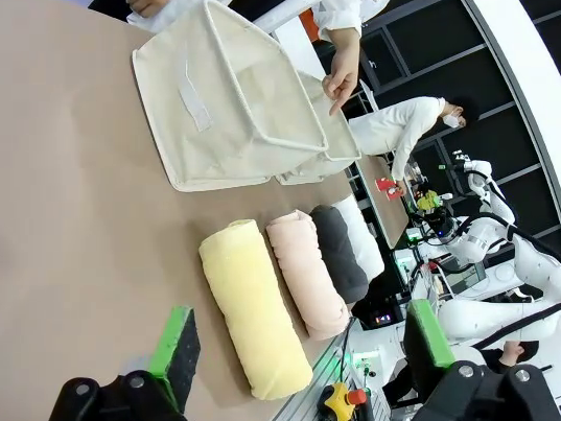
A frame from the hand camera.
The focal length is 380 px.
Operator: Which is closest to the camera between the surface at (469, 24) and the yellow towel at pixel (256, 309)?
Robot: The yellow towel at pixel (256, 309) is closest.
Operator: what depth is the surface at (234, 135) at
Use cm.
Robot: I'd say 42.5 cm.
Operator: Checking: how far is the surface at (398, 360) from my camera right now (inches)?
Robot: The surface at (398, 360) sits about 42.5 in away.
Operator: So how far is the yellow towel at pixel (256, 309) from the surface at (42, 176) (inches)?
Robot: Around 10.7 in, point to point.
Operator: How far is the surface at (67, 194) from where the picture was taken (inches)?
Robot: 12.4 in.
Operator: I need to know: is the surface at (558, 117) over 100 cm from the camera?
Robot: yes
